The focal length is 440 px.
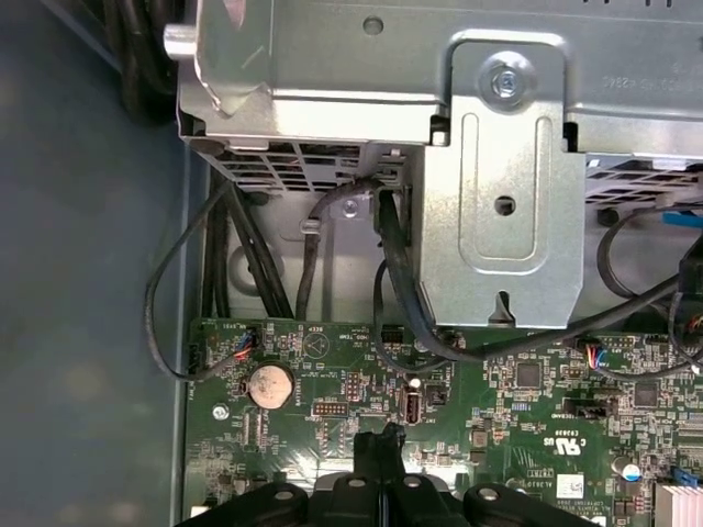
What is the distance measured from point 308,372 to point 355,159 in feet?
0.35

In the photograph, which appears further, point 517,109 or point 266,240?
point 266,240

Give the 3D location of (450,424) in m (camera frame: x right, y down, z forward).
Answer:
(0.048, 0.074, 0.208)

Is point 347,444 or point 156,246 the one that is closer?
point 156,246

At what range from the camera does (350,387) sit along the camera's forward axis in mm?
207

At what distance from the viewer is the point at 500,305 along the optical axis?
0.416ft

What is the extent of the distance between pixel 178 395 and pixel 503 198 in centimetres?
16.3

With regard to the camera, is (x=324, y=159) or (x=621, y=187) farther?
(x=621, y=187)

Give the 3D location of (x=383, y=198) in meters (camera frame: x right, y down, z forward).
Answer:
(0.012, -0.024, 0.149)

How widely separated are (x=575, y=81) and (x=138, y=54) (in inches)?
4.94

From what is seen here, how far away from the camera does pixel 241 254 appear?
223 millimetres

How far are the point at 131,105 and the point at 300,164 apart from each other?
5.8 cm

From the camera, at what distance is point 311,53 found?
0.415 feet

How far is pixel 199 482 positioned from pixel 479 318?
160mm

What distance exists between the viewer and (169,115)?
161mm

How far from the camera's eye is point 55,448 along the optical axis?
4.47 inches

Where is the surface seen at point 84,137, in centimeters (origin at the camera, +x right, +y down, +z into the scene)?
(-7.6, -3.7, 12.2)

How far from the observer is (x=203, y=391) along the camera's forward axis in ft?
0.68

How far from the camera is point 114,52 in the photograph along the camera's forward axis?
0.12 meters

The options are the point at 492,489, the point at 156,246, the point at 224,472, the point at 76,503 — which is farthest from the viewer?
the point at 224,472

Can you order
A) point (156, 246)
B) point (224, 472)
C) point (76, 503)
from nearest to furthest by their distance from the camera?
point (76, 503) < point (156, 246) < point (224, 472)

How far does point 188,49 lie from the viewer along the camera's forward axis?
0.232 ft

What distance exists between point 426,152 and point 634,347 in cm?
16.0
